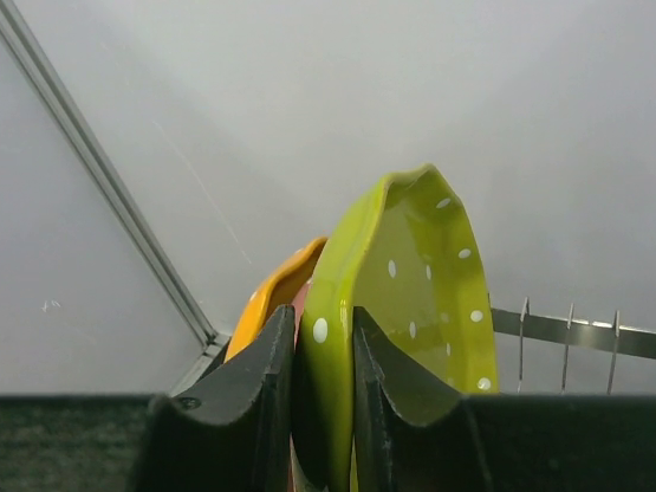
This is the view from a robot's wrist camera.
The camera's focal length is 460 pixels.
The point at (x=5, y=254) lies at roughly 0.653 m from the camera.
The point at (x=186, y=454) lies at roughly 0.033 m from the camera.
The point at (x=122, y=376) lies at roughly 0.842 m from the camera.
